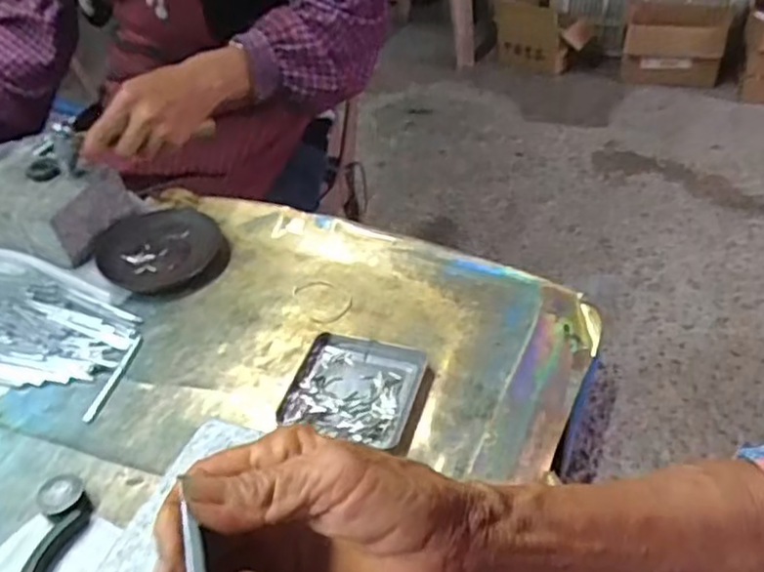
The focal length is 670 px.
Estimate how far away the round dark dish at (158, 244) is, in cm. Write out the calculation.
Opposite edges: (95, 262), (224, 239)
Actual span ≈ 13.1 cm
Apparent span = sqrt((224 - 95)^2 + (262 - 239)^2) = 131 px
Distance = focal length * actual span / apparent span = 670 * 13.1 / 131 = 67.0 cm
